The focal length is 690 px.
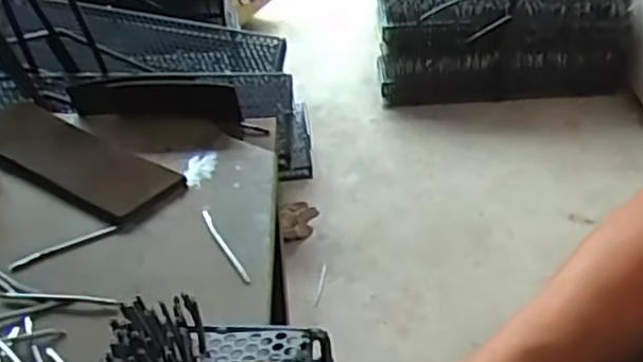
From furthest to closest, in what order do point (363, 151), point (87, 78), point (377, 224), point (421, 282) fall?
1. point (363, 151)
2. point (377, 224)
3. point (421, 282)
4. point (87, 78)

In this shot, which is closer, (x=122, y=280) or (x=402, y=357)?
(x=122, y=280)

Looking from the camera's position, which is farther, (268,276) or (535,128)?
(535,128)

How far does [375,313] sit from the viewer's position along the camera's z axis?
3.983 ft

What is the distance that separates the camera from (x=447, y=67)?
5.395ft

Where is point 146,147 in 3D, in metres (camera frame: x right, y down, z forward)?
(-0.191, -0.037, 0.759)

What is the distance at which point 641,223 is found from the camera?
0.328m

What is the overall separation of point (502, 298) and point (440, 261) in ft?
0.467

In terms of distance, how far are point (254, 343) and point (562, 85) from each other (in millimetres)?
1434

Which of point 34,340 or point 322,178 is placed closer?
point 34,340

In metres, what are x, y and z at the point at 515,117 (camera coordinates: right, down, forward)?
(0.467, -0.153, 1.643)

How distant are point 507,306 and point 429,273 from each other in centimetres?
15.7

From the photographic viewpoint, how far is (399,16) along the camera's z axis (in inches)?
62.65

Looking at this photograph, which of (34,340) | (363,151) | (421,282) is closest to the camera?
(34,340)

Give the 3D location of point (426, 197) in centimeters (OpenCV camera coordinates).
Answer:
(22.1, 3.6, 144.2)

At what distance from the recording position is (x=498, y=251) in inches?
51.33

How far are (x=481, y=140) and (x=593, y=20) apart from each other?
1.310ft

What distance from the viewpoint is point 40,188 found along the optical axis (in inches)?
27.99

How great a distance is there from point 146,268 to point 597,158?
3.804 feet

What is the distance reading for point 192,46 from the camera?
3.985 ft

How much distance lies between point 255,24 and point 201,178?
4.812 feet

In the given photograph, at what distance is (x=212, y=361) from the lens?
447 mm

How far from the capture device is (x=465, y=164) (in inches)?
59.39
